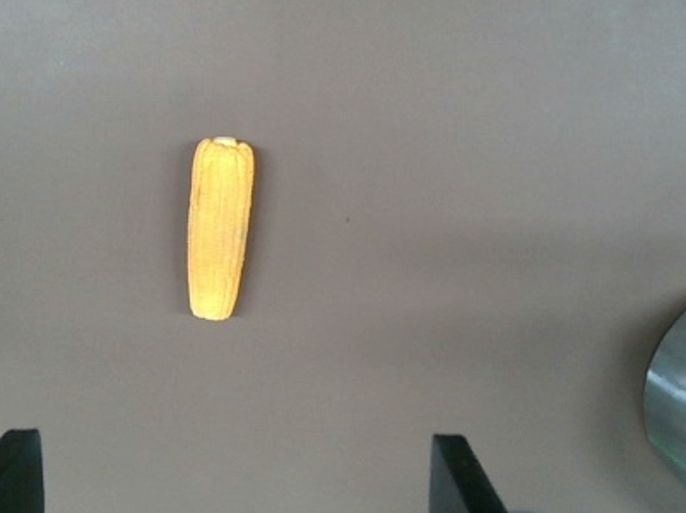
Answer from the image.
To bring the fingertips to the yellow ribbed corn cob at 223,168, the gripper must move 4 centimetres left, 5 centimetres up and 38 centimetres forward.
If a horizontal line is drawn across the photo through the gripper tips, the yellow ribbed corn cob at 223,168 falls above it.
